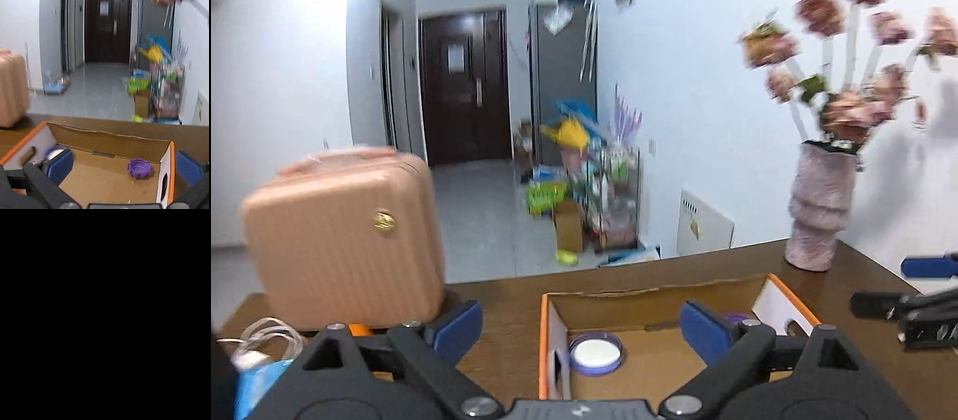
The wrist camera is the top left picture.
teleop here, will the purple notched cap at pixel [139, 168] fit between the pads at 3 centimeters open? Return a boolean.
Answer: False
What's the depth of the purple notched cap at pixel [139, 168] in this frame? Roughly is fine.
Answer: About 40 centimeters.
